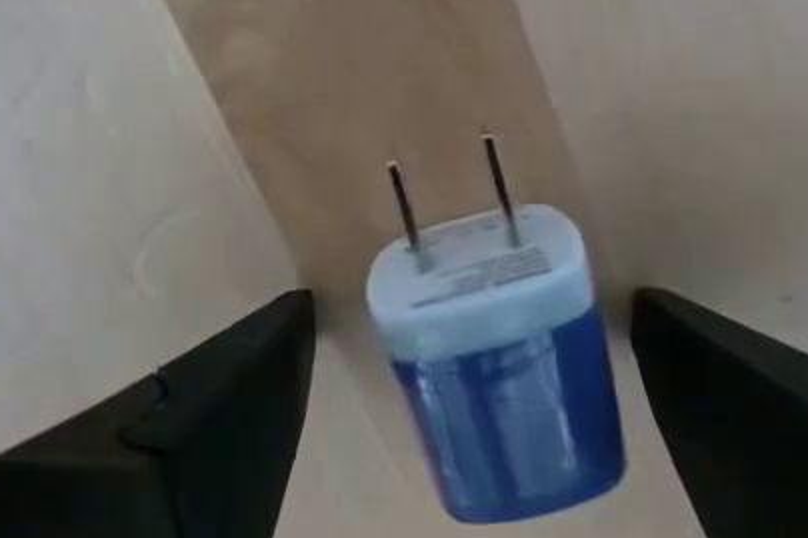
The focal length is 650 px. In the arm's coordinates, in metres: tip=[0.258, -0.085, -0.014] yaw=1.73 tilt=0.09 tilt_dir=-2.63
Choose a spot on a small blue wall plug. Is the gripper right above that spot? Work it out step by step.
Small blue wall plug: pixel (499, 361)
Going straight down, the gripper lands at: (484, 319)
Offset right in the picture ≈ 0.000 m
Offset up in the picture ≈ 0.006 m (as if seen from straight overhead; perspective puts the point's pixel below the landing spot)
Picture right, in the arm's axes = (cos(yaw), sin(yaw)) = (cos(1.73), sin(1.73)) = (-0.159, 0.987)
Picture up, in the arm's axes = (-sin(yaw), cos(yaw)) = (-0.987, -0.159)
Move = offset right · picture right + offset up · picture up = 0.000 · (-0.159, 0.987) + 0.006 · (-0.987, -0.159) = (-0.006, -0.001) m
Target = tip + move = (0.258, -0.085) + (-0.006, -0.001) = (0.252, -0.086) m
Length of the move = √((-0.006)² + (-0.001)²) = 0.006 m
Lined up (within 0.02 m)? 0.006 < 0.02, so yes
